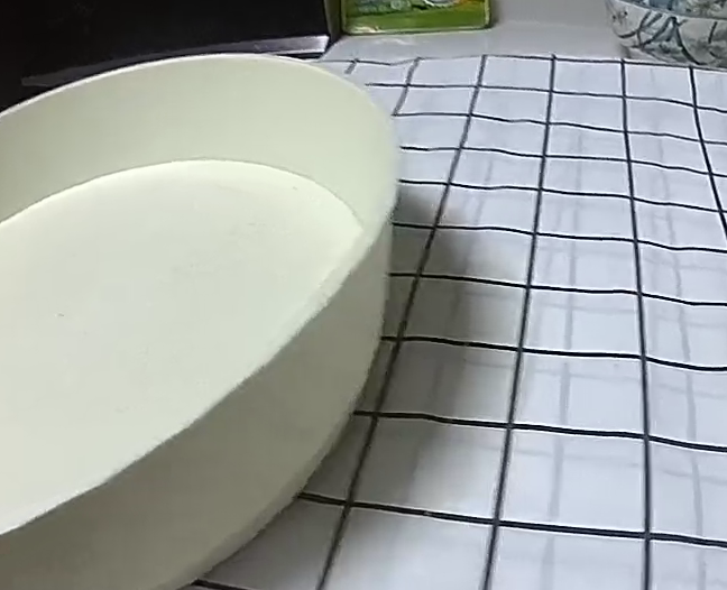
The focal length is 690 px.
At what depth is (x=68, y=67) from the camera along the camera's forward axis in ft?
2.076

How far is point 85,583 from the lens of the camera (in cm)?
14.8

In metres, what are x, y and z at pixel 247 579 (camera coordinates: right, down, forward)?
(-0.036, 0.082, 0.189)

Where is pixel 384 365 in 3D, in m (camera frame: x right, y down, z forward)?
(0.008, 0.026, 0.257)

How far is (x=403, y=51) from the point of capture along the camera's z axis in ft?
1.744

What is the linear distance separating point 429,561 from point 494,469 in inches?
1.58

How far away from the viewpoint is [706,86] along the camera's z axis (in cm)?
39.9

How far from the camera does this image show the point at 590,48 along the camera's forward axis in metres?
0.503

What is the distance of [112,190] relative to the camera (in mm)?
350

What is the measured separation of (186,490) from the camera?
151 millimetres

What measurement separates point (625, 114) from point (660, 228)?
0.120 metres

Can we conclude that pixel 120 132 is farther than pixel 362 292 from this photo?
Yes

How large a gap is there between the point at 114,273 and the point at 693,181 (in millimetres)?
292

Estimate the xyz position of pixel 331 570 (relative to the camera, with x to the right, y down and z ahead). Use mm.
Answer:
(-11, 80, 189)

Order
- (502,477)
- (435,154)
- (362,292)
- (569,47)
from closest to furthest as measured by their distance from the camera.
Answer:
(362,292)
(502,477)
(435,154)
(569,47)

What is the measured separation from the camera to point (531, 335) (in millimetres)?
259

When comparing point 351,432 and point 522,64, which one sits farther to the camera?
point 522,64

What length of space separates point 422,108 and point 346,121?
15.4 cm

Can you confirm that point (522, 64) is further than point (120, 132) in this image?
Yes

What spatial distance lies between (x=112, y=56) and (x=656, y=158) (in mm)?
508

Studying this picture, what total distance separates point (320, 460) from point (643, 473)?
4.08 inches

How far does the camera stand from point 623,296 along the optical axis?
0.269 meters

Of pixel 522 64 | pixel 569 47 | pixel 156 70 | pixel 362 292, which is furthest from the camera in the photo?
pixel 569 47
